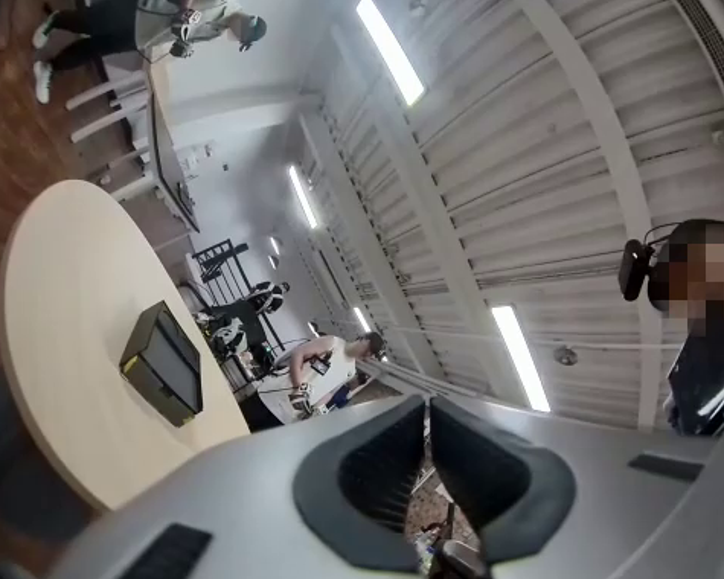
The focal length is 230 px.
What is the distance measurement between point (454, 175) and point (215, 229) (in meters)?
5.153

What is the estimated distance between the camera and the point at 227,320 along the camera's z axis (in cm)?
169.5

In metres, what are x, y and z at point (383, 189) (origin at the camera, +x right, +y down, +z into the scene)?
(0.243, -1.323, 2.883)

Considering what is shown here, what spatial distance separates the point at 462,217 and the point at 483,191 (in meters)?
0.369

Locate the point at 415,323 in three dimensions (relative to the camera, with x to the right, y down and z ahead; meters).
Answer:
(0.867, 0.577, 3.700)

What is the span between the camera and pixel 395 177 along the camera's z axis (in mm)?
2576

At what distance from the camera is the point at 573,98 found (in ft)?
2.465

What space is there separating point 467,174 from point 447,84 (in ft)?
2.740

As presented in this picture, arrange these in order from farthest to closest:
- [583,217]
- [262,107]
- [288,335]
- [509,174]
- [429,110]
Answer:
[288,335] > [262,107] > [429,110] > [509,174] > [583,217]

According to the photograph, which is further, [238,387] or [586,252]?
[238,387]

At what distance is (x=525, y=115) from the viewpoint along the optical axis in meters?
1.085

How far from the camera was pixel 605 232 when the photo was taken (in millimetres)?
966

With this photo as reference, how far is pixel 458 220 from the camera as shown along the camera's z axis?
2090 millimetres

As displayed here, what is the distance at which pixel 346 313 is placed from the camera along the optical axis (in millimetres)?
5128

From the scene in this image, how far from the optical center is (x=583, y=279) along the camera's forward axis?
1.246 metres

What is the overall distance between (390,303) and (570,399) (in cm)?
277.9

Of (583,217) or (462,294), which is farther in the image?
(462,294)

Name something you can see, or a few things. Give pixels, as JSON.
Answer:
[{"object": "container", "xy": [165, 358]}]
